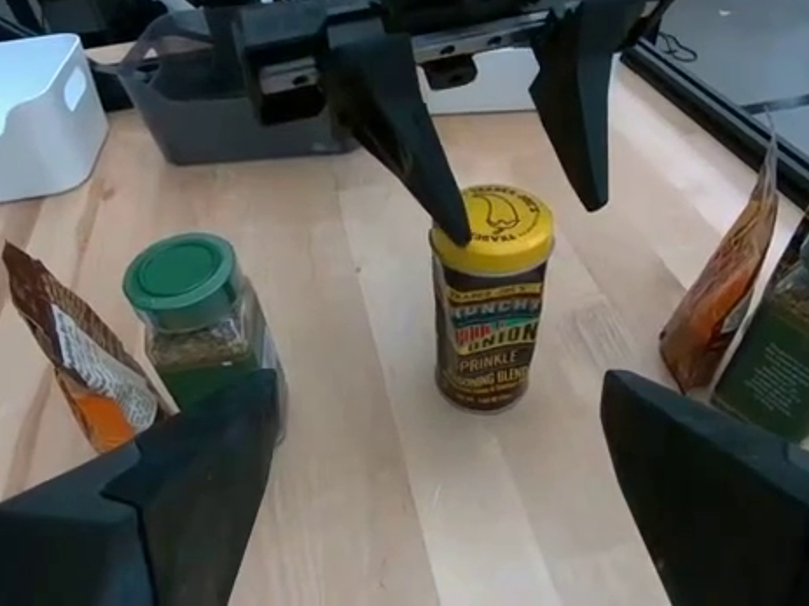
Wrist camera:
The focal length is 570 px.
(1) how much do i slide the jaws over and up or down so they're lined up on the lid at pixel (491,212)
(1) 31mm to the right, 5mm up (2) 31mm to the left, 5mm up
Solution: 1
(2) Sideways, where's the yellow-lidded jar at pixel (490,309) compared to the fingertips?
(1) 31mm to the left (2) 31mm to the right
Solution: 2
(3) What's the along-axis gap between the gripper tips and the lid at pixel (491,212)?
(1) 132mm (2) 284mm
Solution: 1
(4) would 75mm of forward travel leave the gripper short of the yellow-lidded jar at pixel (490,309)
(1) No (2) Yes
Solution: 2
